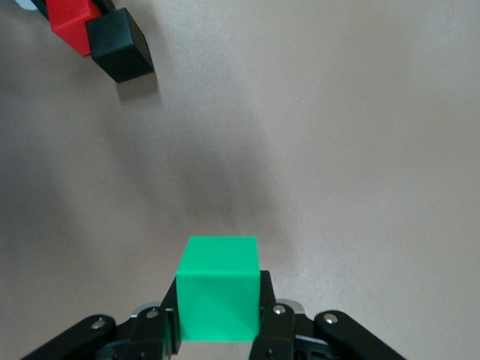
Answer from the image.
Operator: If this photo were printed on clear film and viewed from the back, would the black cube at (x=118, y=46) be on the left or right of the green cube at (x=219, y=268)?
[1] right
[2] left
Robot: 1
Operator: Along the image's horizontal, which way should someone push the black cube at (x=118, y=46) to move it toward the green cube at (x=219, y=268), left or right?
[1] right
[2] left
Robot: 1
Operator: A time-of-flight sensor at the camera times light round trips. Which gives the longer round trip: the black cube at (x=118, y=46) or the green cube at (x=219, y=268)?
[1] the green cube
[2] the black cube
Robot: 2
